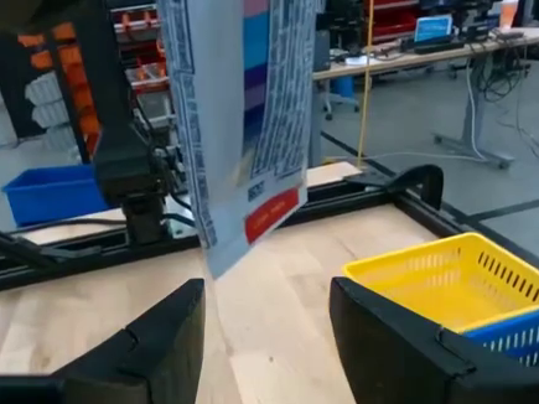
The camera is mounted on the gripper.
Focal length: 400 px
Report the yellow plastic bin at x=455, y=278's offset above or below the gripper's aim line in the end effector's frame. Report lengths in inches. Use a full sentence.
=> The up/down offset of the yellow plastic bin at x=455, y=278 from the tool axis, in the tool frame, is 5.7 inches down.
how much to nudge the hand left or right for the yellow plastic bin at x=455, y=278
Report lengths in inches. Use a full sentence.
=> The sideways correction needed to align the end effector with the yellow plastic bin at x=455, y=278 is 9.0 inches right.
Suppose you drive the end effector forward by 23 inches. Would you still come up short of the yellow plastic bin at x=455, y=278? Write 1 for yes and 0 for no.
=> 0
